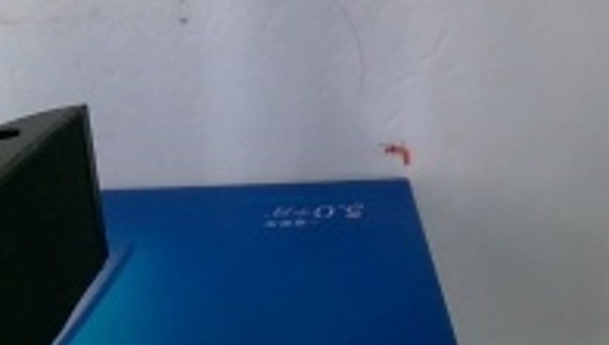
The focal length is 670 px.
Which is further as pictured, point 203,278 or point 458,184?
point 458,184

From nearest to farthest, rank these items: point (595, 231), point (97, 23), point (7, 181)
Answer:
point (7, 181), point (97, 23), point (595, 231)

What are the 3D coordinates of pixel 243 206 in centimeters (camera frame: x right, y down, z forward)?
(-2.1, 1.2, 24.2)

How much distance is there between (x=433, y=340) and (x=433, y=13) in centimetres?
12.2

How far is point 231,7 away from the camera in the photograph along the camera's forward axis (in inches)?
9.35

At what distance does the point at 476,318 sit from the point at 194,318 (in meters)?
0.143

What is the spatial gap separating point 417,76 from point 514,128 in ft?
0.141

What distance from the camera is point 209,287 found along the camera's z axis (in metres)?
0.193

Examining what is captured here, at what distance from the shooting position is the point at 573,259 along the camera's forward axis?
27.0 cm

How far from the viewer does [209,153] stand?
0.257m

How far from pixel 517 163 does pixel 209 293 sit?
0.433 ft

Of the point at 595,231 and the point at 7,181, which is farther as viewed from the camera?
the point at 595,231

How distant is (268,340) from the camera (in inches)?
6.58

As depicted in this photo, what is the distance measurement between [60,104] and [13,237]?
184 mm

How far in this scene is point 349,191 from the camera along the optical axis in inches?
9.88

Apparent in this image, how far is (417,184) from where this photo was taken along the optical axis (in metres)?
0.260

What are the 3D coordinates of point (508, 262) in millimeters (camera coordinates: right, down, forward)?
(83, 36, 271)

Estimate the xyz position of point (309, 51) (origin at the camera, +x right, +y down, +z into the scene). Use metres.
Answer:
(0.002, -0.044, 0.242)

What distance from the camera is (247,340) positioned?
16.8cm

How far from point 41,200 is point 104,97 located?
17.3 cm

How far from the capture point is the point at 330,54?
0.242 metres

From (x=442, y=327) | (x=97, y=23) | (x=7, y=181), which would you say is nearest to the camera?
(x=7, y=181)
